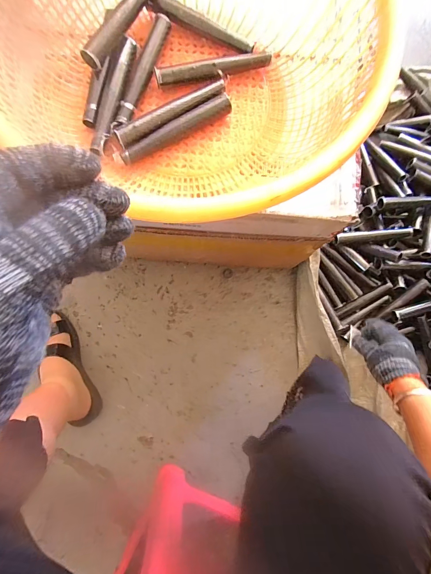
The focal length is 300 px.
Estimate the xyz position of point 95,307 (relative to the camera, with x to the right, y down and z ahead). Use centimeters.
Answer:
(-25.9, 4.4, 64.7)

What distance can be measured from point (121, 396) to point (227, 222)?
42.8 centimetres

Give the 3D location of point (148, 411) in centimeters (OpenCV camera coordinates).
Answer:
(-13.9, 25.7, 62.0)

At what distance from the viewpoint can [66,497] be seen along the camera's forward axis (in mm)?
602

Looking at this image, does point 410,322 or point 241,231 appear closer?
point 241,231

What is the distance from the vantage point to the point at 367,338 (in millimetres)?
526

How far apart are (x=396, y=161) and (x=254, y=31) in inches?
16.17

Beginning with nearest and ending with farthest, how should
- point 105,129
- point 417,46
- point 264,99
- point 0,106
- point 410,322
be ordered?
point 0,106 < point 105,129 < point 264,99 < point 410,322 < point 417,46

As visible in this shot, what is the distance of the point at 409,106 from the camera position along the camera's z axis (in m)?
0.696

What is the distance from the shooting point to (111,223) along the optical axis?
175mm

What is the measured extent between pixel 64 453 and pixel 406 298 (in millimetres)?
750

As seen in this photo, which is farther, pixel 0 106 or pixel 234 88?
pixel 234 88

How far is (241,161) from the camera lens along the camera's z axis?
0.383m

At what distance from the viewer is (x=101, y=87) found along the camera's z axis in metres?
0.367

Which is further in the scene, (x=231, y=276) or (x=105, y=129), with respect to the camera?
(x=231, y=276)

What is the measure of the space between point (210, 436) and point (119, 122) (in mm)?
588

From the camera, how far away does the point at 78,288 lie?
0.647 m

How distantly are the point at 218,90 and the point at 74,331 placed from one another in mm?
522

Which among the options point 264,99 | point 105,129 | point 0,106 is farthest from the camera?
point 264,99

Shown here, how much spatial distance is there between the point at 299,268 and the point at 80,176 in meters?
0.546

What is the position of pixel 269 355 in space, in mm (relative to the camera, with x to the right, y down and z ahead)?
(118, 149, 654)

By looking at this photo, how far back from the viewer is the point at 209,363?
0.640m

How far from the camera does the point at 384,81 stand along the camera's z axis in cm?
26.9
